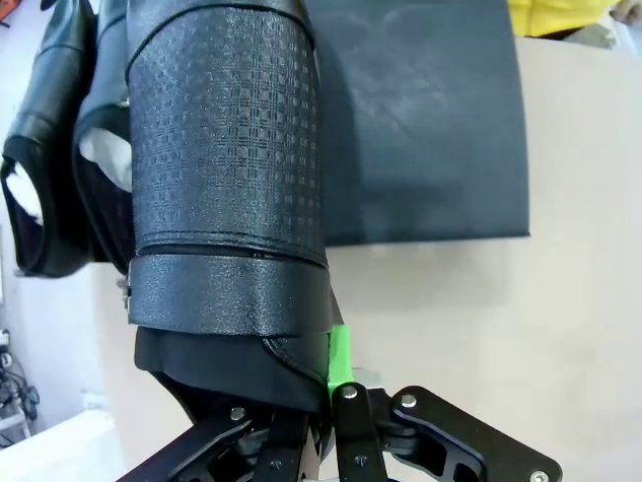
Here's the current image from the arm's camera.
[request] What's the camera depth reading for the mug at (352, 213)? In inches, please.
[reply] Not in this picture.
[request] How far does point (199, 71) lie from the point of view of this shot? In inches, please.
[reply] 4
[request] Is distance camera to the black shoe at (227, 170) smaller than 6 inches? Answer yes or no.
[reply] Yes.
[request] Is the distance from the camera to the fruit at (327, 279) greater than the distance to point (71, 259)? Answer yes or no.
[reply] Not in frame.
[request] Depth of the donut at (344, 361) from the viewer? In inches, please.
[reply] No donut visible.
